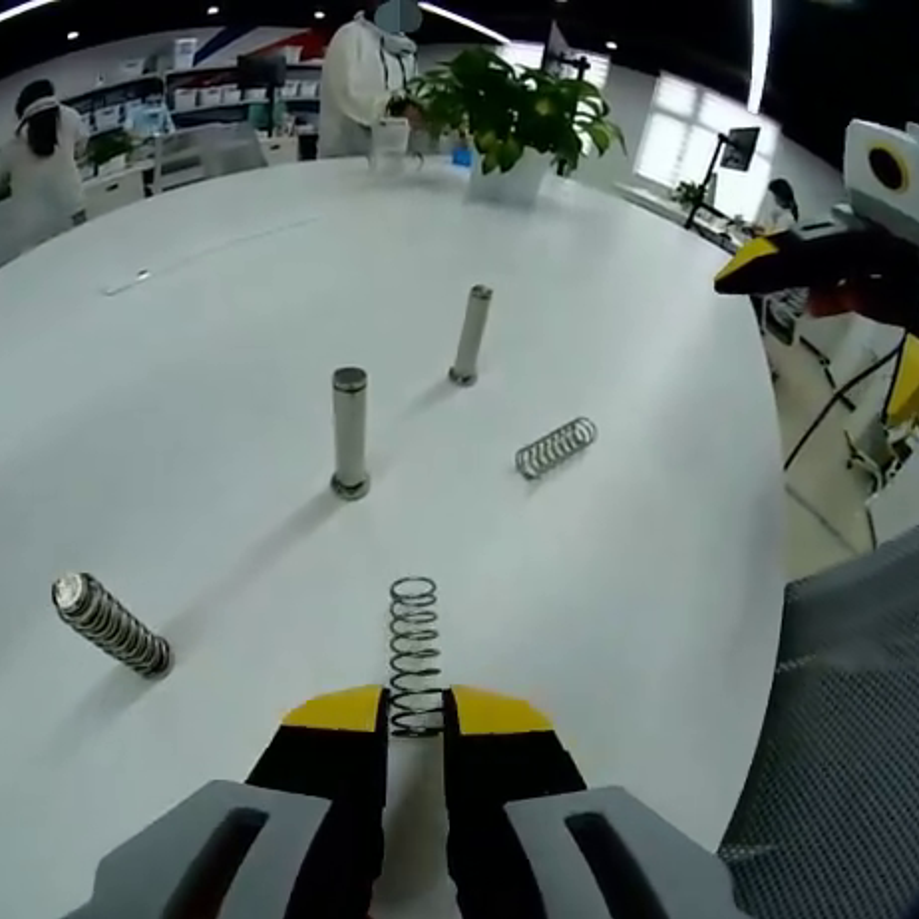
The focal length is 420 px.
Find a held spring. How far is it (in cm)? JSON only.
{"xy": [414, 647], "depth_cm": 14.1}
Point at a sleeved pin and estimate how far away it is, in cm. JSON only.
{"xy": [112, 621], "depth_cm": 8.9}
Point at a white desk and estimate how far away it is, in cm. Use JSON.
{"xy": [193, 299], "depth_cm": 28.2}
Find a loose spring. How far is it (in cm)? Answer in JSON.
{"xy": [555, 444], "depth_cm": 20.7}
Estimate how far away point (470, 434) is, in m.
0.212
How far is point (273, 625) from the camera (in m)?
0.139
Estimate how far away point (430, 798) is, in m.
0.108
